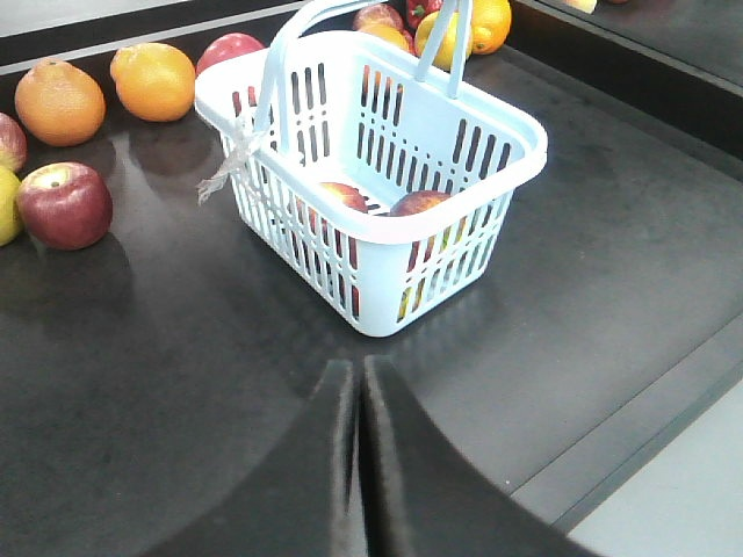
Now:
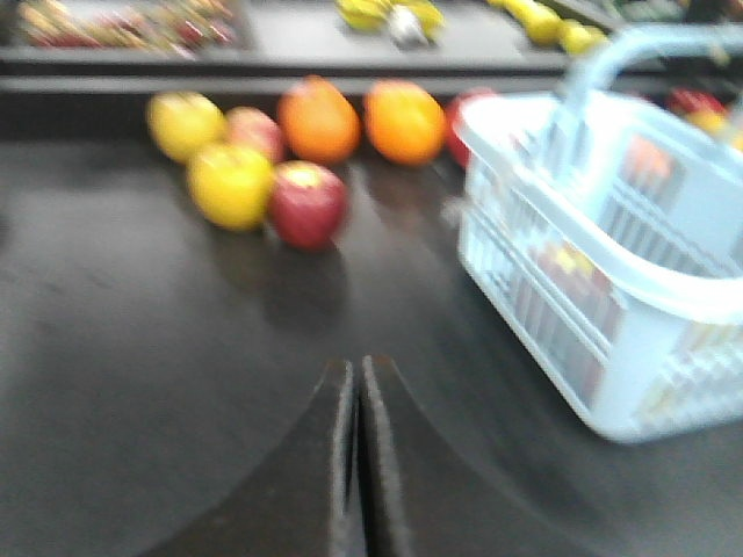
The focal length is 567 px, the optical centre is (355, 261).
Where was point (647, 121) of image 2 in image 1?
[368, 48]
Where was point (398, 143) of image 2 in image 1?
[153, 105]
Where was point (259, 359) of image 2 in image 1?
[54, 381]
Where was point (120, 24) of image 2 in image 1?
out of view
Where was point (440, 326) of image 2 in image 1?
[232, 288]
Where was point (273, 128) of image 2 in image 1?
[8, 125]
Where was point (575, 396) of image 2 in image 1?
[351, 316]
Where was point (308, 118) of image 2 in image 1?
[45, 105]
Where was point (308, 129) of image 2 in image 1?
[48, 116]
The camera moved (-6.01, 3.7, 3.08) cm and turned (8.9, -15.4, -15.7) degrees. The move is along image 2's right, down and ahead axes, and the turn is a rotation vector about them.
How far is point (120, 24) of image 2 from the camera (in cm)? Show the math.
In image 1: out of view, so can't triangulate
Estimated depth ≈ 103.9 cm
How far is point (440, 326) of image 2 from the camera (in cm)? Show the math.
In image 1: (232, 288)
Lens distortion: small
With the camera's turn undone = (232, 288) rotated by (-8.9, 15.4, 15.7) degrees = (369, 362)
Shift in x = 369 − 440 = -71 px
Pixels from centre = 369 − 355 = 14 px
Depth = (focal length × move right − pixels from centre × move ahead) / shift = (567 × (-6.01) − 14 × 3.08) / (-71) = (-3407.67 − 43.12) / (-71) = -3450.79 / (-71) = 48.6 cm
